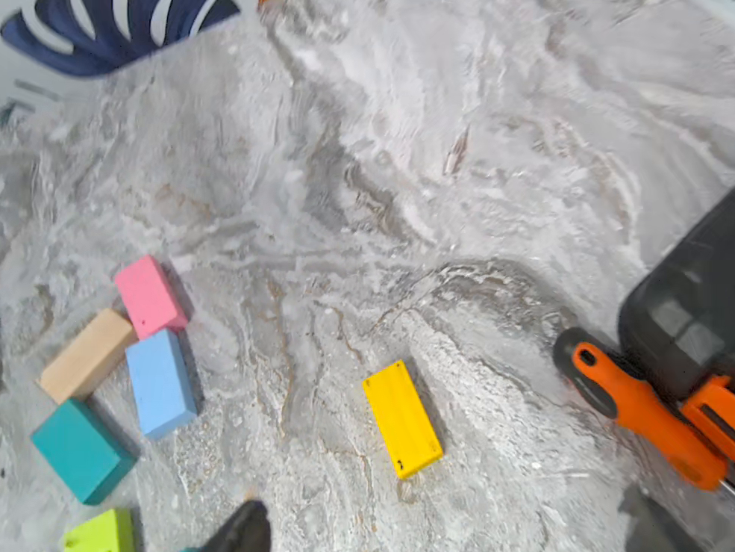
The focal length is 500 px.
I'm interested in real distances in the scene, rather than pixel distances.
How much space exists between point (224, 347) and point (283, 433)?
2.88 inches

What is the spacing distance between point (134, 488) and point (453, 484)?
0.192 meters

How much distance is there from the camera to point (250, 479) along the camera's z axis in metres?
0.325

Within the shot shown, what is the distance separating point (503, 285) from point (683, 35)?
0.304 m

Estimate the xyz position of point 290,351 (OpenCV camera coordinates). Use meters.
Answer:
(-0.048, 0.046, 0.357)

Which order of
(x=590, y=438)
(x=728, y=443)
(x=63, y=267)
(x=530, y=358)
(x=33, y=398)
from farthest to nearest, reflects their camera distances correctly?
(x=63, y=267), (x=33, y=398), (x=530, y=358), (x=590, y=438), (x=728, y=443)

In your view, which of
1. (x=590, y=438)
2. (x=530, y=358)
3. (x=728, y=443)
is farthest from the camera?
(x=530, y=358)

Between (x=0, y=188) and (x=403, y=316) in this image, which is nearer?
(x=403, y=316)

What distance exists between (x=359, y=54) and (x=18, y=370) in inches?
13.90

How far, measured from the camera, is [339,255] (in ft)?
1.253

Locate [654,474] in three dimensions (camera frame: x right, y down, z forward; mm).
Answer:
(168, 108, 275)

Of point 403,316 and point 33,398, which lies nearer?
point 403,316

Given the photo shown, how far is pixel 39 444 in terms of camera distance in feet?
1.153

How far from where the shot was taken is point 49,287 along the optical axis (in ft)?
1.375

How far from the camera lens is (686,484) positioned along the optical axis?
0.268m

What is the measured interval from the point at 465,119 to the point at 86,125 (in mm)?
341

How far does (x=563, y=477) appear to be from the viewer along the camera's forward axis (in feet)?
0.935

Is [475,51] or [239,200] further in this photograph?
[475,51]

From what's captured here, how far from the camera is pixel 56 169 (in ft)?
1.561

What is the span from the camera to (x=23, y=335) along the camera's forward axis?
1.325 ft

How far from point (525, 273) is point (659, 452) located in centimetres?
13.4

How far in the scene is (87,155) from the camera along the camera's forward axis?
477 mm

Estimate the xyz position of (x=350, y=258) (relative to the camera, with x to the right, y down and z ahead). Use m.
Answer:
(-0.010, -0.013, 0.379)
